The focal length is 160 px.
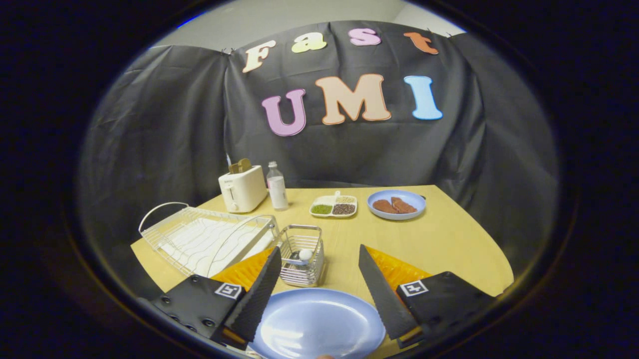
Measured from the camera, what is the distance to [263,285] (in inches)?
3.21

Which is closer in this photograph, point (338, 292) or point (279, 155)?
point (338, 292)

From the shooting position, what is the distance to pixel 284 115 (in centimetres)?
86.8

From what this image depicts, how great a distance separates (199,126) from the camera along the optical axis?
2.606ft

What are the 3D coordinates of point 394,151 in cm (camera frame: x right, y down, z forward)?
(36.9, -20.5, 76.2)

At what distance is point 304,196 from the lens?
711mm

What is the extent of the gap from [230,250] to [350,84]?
986 mm

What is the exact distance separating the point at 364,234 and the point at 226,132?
1.176m

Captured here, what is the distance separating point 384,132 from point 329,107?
12.87 inches

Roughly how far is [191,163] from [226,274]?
106.0 centimetres

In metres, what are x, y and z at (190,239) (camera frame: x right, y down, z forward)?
(-0.449, 0.209, 0.391)

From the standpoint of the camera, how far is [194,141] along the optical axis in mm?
779

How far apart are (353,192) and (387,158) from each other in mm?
299

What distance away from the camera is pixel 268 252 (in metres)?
0.125

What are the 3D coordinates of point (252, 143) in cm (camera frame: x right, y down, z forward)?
(-46.1, -32.6, 98.0)

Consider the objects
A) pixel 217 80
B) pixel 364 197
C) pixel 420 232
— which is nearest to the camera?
pixel 420 232

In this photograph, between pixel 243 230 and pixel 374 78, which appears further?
pixel 374 78

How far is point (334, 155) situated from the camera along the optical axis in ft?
2.852

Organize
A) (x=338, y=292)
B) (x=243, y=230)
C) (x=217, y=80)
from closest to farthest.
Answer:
1. (x=338, y=292)
2. (x=243, y=230)
3. (x=217, y=80)

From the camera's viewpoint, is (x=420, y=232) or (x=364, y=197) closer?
(x=420, y=232)

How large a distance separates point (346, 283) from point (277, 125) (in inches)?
37.59

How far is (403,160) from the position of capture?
0.758 m

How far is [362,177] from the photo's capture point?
2.832 ft
